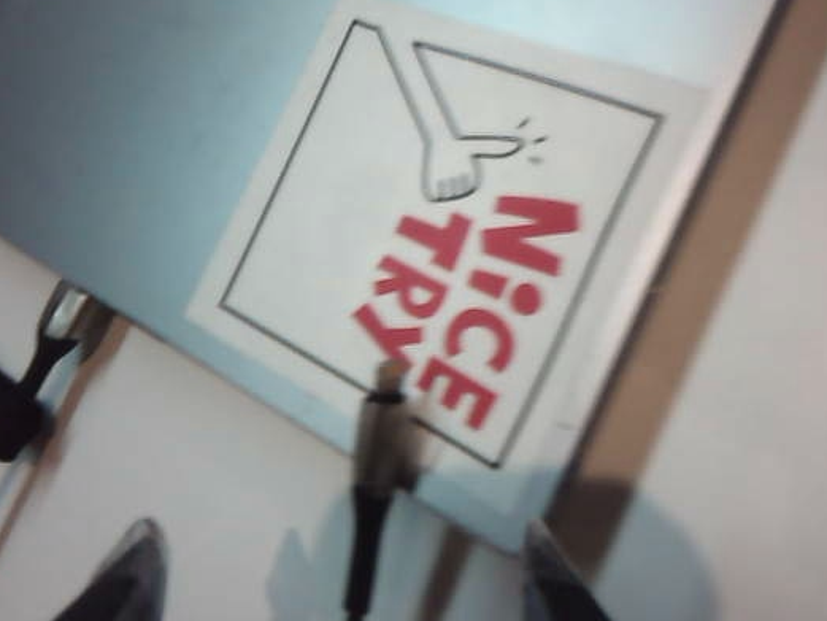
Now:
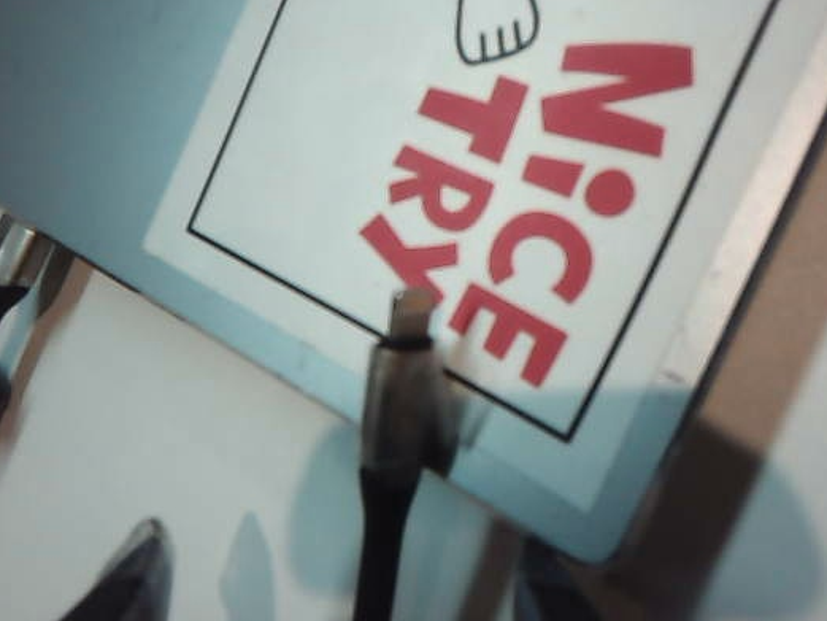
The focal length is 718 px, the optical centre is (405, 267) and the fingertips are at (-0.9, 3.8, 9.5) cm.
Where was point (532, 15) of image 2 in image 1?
[474, 172]
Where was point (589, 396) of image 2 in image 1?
[512, 438]
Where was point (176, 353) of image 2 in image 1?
[200, 398]
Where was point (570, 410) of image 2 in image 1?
[499, 447]
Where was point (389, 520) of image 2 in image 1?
[372, 522]
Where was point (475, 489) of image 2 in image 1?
[432, 502]
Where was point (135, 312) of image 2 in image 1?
[170, 364]
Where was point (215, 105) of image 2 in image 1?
[243, 213]
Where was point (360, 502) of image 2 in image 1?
[353, 511]
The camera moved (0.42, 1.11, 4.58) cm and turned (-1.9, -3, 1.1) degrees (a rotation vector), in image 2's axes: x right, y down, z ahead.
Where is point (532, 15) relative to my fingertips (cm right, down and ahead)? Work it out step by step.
In image 1: (474, 172)
Lens distortion: small
Without the rotation = (474, 172) rotated by (1.9, 3, -1.1) degrees = (511, 145)
Shift in y = 145 - 15 = 130 px
Pixels from centre = 145 - 267 = -122 px
Depth = (focal length * move down - pixels from centre * move ahead) / shift = (718 * 1.11 - (-122) * 4.58) / 130 = (796.98 - (-558.76)) / 130 = 1355.74 / 130 = 10.4 cm
Right of the camera = (x - centre x) * depth / focal length = (532 - 405) * 10.4 / 718 = 1.8 cm
Down from the camera = (y - centre y) * depth / focal length = (15 - 267) * 10.4 / 718 = -3.7 cm
Offset = (right, down, depth) - fingertips = (1.8, -3.7, 10.4) - (-0.9, 3.8, 9.5) = (2.7, -7.5, 0.9) cm
Would the fingertips close on that exact spot? no
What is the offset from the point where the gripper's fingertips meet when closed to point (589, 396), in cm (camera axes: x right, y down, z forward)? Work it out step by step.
In image 1: (512, 438)
Lens distortion: small
Without the rotation = (512, 438) rotated by (1.9, 3, -1.1) degrees = (553, 412)
Shift in x = 553 - 589 = -36 px
Pixels from centre = 553 - 405 = 148 px
Depth = (focal length * move right - pixels from centre * move ahead) / shift = (718 * 0.42 - 148 * 4.58) / (-36) = (301.56 - 677.84) / (-36) = -376.28 / (-36) = 10.5 cm
Right of the camera = (x - centre x) * depth / focal length = (589 - 405) * 10.5 / 718 = 2.7 cm
Down from the camera = (y - centre y) * depth / focal length = (396 - 267) * 10.5 / 718 = 1.9 cm
Offset = (right, down, depth) - fingertips = (2.7, 1.9, 10.5) - (-0.9, 3.8, 9.5) = (3.6, -1.9, 1.0) cm
Would the fingertips close on that exact spot? no
